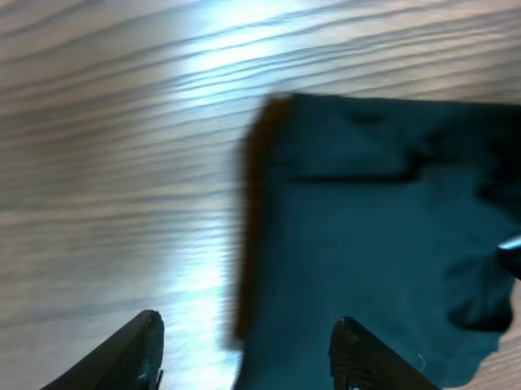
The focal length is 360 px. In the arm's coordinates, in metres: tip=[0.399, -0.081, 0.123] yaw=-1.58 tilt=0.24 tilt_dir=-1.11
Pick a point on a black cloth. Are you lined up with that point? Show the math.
Black cloth: at (408, 179)
Going straight down, the gripper lands at: (202, 184)
Error right in the picture ≈ 0.129 m
Error up in the picture ≈ 0.000 m
Picture right, in the arm's axes = (cos(yaw), sin(yaw)) = (cos(-1.58), sin(-1.58)) = (-0.009, -1.000)
Picture up, in the arm's axes = (-sin(yaw), cos(yaw)) = (1.000, -0.009)
Move = error right × picture right + error up × picture up = 0.129 × (-0.009, -1.000) + 0.000 × (1.000, -0.009) = (-0.001, -0.129) m
Target = tip + move = (0.399, -0.081) + (-0.001, -0.129) = (0.398, -0.210) m
Distance to move = √((-0.001)² + (-0.129)²) = 0.129 m
Lined up (within 0.02 m)? 0.129 ≥ 0.02, so no
